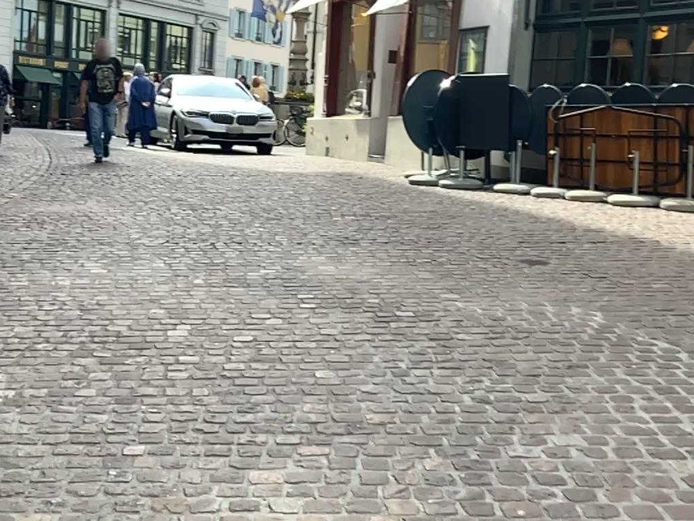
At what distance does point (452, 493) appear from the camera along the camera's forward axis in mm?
3109

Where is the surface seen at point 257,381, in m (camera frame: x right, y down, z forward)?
(-0.34, 0.46, 4.15)

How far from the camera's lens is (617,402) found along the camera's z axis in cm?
397

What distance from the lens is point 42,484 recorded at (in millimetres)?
3091

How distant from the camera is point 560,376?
4.30m

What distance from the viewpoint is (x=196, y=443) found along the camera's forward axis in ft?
11.3

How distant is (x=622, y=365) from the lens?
14.5ft

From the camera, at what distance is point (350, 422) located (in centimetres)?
370

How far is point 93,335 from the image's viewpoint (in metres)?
4.79

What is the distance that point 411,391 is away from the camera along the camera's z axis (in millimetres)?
4084
